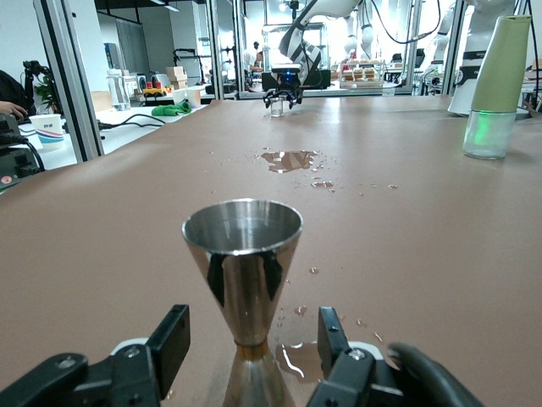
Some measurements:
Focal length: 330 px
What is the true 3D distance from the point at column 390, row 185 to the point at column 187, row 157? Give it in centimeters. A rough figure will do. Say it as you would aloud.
forty-two centimetres
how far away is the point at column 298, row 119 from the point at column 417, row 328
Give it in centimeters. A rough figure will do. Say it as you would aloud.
ninety-four centimetres
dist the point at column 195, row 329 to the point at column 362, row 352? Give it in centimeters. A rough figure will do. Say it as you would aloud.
sixteen centimetres
